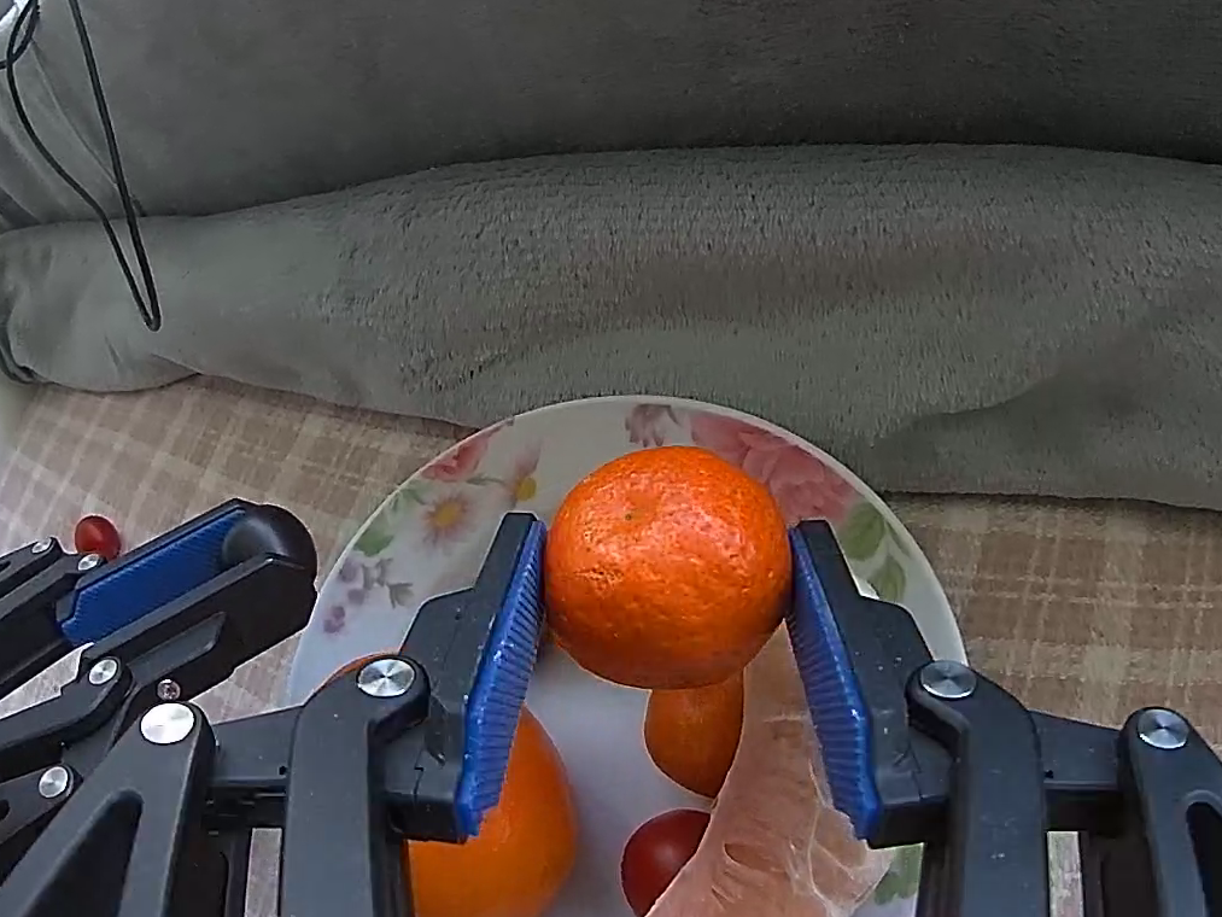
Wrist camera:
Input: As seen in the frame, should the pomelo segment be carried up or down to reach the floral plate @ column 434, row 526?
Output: up
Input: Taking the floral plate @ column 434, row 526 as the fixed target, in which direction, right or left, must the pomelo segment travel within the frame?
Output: left
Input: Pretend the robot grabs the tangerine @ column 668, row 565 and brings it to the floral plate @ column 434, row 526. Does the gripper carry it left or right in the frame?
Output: left
